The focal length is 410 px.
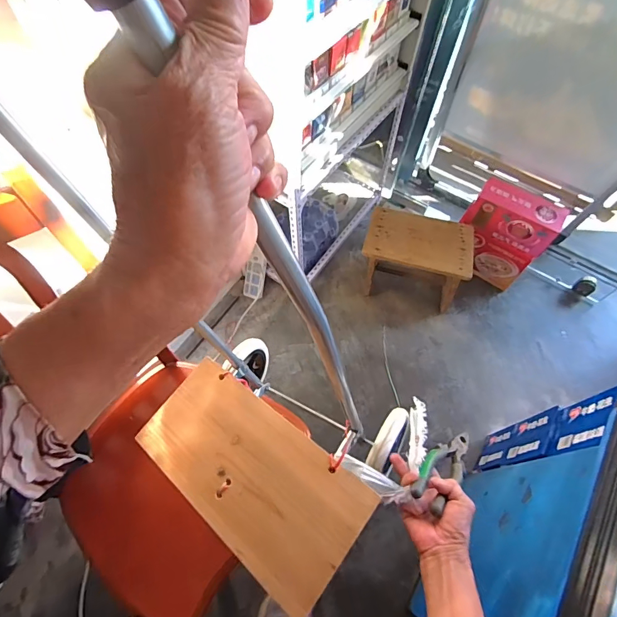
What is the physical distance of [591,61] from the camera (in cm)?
108.9

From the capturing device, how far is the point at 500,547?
0.82 m

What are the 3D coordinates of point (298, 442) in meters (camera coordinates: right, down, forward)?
(-0.015, 0.193, 0.591)

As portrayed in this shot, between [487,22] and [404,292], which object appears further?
[404,292]

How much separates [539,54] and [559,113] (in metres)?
0.20

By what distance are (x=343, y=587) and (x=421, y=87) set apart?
5.085 feet

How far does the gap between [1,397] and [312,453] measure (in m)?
0.48

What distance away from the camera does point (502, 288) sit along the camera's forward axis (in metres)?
1.51

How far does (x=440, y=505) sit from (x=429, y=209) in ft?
4.46

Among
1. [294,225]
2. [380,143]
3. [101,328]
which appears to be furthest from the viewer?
[380,143]

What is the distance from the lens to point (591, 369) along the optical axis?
1399 mm

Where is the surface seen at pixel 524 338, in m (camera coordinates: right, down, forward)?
(0.774, 0.107, 1.458)

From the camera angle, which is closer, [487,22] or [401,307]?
[487,22]

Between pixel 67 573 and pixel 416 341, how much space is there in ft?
4.17

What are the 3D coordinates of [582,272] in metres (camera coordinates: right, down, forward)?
(1.026, -0.138, 1.516)

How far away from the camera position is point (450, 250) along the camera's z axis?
127.7cm

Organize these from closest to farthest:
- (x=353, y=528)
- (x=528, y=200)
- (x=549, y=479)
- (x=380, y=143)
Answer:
1. (x=353, y=528)
2. (x=549, y=479)
3. (x=528, y=200)
4. (x=380, y=143)

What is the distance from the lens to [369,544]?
1.17 metres

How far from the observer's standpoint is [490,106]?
50.93 inches

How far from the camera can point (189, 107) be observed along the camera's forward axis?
0.12 m

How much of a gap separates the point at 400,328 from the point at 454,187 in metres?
0.65

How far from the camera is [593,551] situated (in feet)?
1.64

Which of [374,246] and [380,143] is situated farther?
[380,143]
